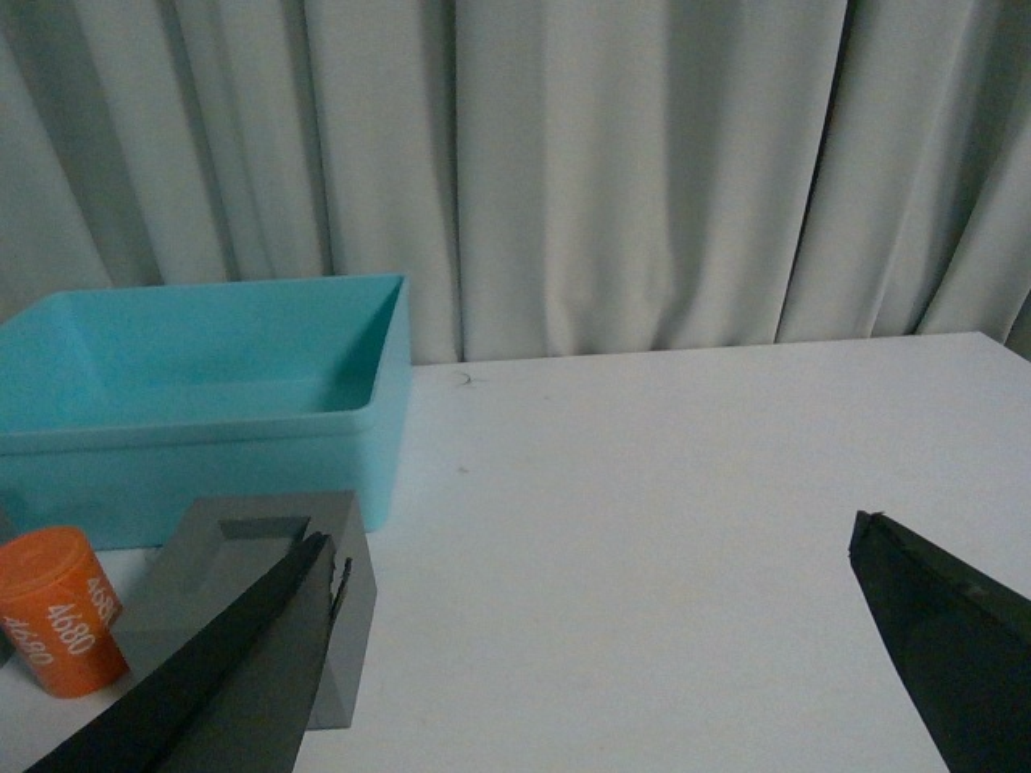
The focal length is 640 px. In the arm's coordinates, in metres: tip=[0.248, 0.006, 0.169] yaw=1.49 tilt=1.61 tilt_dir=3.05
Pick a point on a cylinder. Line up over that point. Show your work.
Cylinder: at (58, 609)
Where the gripper would land: below the image
Offset right in the image ≈ -0.235 m
Offset up in the image ≈ 0.146 m
Image right, in the arm's axes = (cos(yaw), sin(yaw)) = (cos(1.49), sin(1.49)) = (0.081, 0.997)
Image up, in the arm's axes = (-sin(yaw), cos(yaw)) = (-0.997, 0.081)
Move = offset right × image right + offset up × image up = -0.235 × (0.081, 0.997) + 0.146 × (-0.997, 0.081) = (-0.165, -0.222) m
Target = tip + move = (0.248, 0.006) + (-0.165, -0.222) = (0.083, -0.216) m
Distance to move = √((-0.165)² + (-0.222)²) = 0.277 m
Lined up before the move (within 0.02 m)? 0.277 ≥ 0.02, so no
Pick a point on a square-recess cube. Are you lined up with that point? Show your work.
Square-recess cube: at (198, 585)
Where the gripper would land: below the image
Offset right in the image ≈ -0.164 m
Offset up in the image ≈ 0.148 m
Image right, in the arm's axes = (cos(yaw), sin(yaw)) = (cos(1.49), sin(1.49)) = (0.081, 0.997)
Image up, in the arm's axes = (-sin(yaw), cos(yaw)) = (-0.997, 0.081)
Move = offset right × image right + offset up × image up = -0.164 × (0.081, 0.997) + 0.148 × (-0.997, 0.081) = (-0.161, -0.152) m
Target = tip + move = (0.248, 0.006) + (-0.161, -0.152) = (0.087, -0.146) m
Distance to move = √((-0.161)² + (-0.152)²) = 0.221 m
Lined up (within 0.02 m)? 0.221 ≥ 0.02, so no
